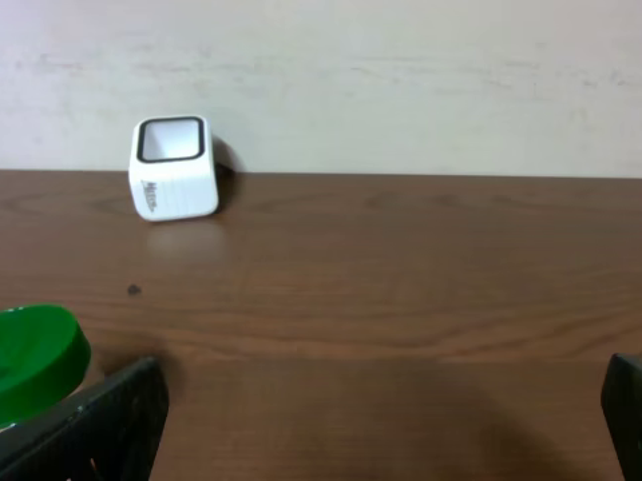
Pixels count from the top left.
Looking at the image, does the green lid sit to the right of the end effector? Yes or no?
no

Going 0.075 m along the direction the fingers point: short of the green lid still? Yes or no?
yes

